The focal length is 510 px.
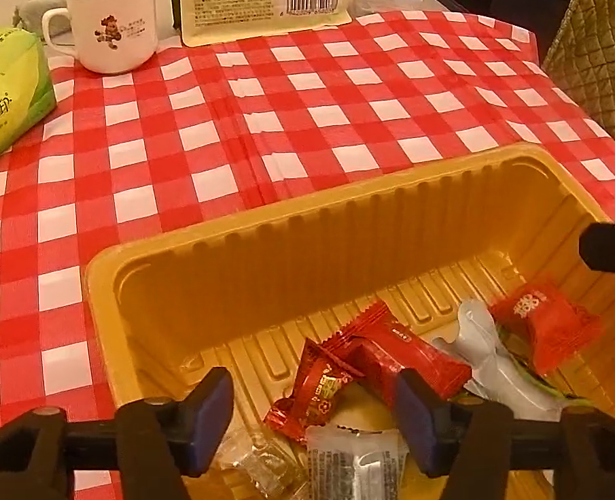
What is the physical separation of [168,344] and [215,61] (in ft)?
1.002

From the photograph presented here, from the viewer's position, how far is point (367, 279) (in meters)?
0.286

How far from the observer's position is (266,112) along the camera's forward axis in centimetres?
40.2

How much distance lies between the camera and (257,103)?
0.408m

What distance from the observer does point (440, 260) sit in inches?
12.03

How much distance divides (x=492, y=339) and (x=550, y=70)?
828 mm

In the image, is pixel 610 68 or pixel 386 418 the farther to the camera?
pixel 610 68

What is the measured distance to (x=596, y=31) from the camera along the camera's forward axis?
29.46 inches

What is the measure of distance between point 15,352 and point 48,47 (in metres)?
0.339

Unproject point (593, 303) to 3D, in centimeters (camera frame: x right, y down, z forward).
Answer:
(17.1, 3.2, 26.8)

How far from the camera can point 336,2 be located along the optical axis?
50.8cm

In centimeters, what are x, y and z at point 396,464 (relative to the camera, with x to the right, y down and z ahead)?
(4.0, 9.7, 21.3)

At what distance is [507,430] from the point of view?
0.086m

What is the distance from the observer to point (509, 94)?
46.6 centimetres

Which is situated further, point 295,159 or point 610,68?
point 610,68

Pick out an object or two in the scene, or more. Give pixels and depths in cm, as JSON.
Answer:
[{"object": "white wrapper", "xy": [493, 362], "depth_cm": 24.3}, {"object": "yellow plastic tray", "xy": [261, 260], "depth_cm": 24.7}, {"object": "white mug", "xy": [112, 22], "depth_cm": 38.8}]

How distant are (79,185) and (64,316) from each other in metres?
0.112

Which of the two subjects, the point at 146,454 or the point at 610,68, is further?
the point at 610,68
